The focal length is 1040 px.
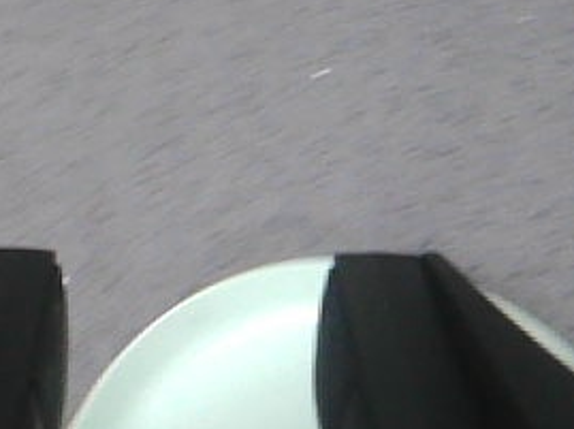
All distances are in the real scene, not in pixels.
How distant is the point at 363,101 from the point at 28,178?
0.137 meters

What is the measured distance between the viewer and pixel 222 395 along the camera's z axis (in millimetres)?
358

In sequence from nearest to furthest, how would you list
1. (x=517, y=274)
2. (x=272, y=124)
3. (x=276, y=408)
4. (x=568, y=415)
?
(x=568, y=415)
(x=276, y=408)
(x=517, y=274)
(x=272, y=124)

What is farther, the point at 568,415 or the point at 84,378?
the point at 84,378

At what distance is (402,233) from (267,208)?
0.050 m

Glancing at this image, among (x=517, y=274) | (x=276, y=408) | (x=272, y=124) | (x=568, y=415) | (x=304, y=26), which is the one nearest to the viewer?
(x=568, y=415)

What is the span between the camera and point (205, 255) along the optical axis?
38.8 cm

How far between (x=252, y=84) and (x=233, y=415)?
0.458ft

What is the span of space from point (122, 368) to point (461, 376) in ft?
0.847

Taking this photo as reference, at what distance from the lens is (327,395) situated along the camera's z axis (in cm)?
11.0

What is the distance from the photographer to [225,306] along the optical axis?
1.181 feet

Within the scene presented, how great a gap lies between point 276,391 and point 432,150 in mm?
116

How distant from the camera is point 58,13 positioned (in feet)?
1.471

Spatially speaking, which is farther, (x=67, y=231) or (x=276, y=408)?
(x=67, y=231)

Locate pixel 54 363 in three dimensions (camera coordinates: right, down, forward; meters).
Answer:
(-0.022, 0.014, 0.102)

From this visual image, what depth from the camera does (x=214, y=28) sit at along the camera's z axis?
445 millimetres

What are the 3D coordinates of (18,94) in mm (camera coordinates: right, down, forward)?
(-112, -49, 426)

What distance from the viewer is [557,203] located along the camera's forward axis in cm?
40.2

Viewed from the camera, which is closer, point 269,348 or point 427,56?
point 269,348

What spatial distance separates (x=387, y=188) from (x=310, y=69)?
0.065 meters

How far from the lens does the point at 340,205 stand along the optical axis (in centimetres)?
39.9

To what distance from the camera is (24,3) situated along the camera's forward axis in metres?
0.452

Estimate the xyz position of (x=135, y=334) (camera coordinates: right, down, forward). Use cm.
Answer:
(-5.3, 4.2, 37.2)
